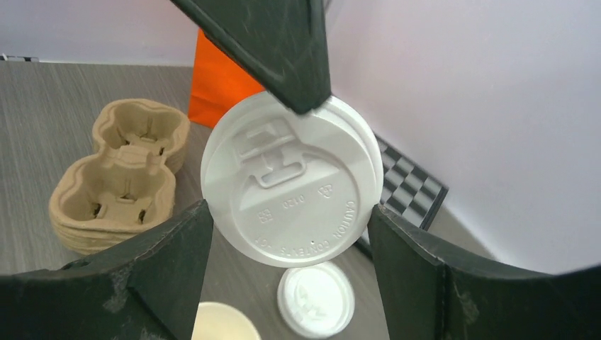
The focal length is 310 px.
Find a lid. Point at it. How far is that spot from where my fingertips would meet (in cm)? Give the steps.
Where the fingertips would meet: at (290, 211), depth ≈ 14.9 cm
Lid: at (316, 297), depth ≈ 37.1 cm
Forward = object depth − fingertip depth = 37.1 − 14.9 = 22.2 cm
Right of the fingertips ≈ 2.7 cm
Down from the fingertips ≈ 13.1 cm
Straight-line distance = √(forward² + right² + down²) = √(22.2² + 2.7² + 13.1²) = 25.9 cm
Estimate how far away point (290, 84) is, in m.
0.088
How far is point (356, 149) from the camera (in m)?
0.130
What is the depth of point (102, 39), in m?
0.608
